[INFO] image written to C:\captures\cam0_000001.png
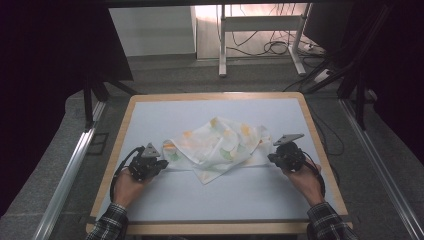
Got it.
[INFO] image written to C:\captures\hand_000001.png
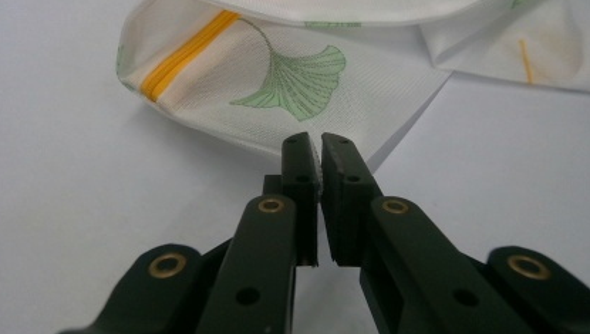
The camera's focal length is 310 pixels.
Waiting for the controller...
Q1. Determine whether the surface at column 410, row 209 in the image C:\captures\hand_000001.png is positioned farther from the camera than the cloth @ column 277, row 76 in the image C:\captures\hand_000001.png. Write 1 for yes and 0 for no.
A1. 0

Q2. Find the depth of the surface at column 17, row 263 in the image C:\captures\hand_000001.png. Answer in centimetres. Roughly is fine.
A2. ~13 centimeters

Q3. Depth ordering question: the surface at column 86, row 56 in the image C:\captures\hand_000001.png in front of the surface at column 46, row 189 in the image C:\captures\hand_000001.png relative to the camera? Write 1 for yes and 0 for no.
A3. 0

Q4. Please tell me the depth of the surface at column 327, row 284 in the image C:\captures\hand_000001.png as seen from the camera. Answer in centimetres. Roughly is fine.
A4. ~12 centimeters

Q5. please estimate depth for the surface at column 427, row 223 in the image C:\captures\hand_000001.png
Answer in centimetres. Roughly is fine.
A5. ~7 centimeters

